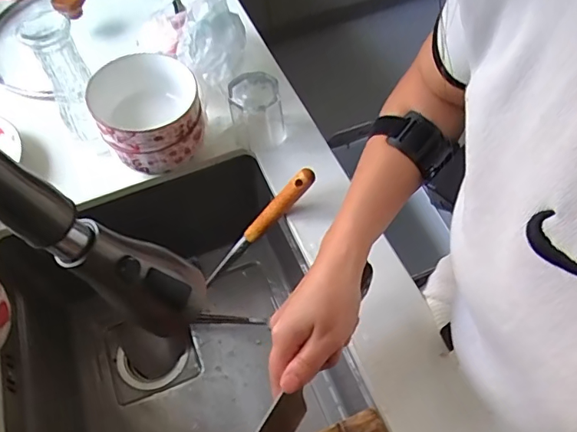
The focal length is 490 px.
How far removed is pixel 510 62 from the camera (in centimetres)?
25.6

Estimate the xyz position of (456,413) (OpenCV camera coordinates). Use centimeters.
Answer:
(16.4, 19.2, 47.6)

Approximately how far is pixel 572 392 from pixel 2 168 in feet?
0.973

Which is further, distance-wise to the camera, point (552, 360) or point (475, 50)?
point (475, 50)

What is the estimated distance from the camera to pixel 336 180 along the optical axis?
62.7 centimetres

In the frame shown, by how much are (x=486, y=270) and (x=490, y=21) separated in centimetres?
13.9

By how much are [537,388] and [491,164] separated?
13.3 cm

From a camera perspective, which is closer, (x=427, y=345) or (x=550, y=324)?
(x=550, y=324)

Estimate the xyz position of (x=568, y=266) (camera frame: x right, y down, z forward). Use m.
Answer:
(0.137, 0.025, 0.239)

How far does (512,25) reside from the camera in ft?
0.831

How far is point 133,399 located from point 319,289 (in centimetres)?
45.7

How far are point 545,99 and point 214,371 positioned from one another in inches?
23.72

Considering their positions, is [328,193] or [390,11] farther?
[390,11]

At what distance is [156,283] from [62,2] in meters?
0.704

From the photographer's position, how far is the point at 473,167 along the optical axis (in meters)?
0.280

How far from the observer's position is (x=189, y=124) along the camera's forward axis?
57.7cm

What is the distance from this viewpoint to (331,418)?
26.43 inches

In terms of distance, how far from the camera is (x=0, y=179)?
0.688 ft

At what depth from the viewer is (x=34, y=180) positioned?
0.733 ft

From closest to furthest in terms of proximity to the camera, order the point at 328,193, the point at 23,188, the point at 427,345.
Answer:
the point at 23,188 < the point at 427,345 < the point at 328,193

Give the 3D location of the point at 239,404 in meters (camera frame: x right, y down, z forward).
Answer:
(-0.070, 0.268, 0.695)

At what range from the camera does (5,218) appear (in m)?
0.222

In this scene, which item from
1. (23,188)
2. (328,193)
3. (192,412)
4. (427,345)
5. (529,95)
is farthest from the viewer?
(192,412)
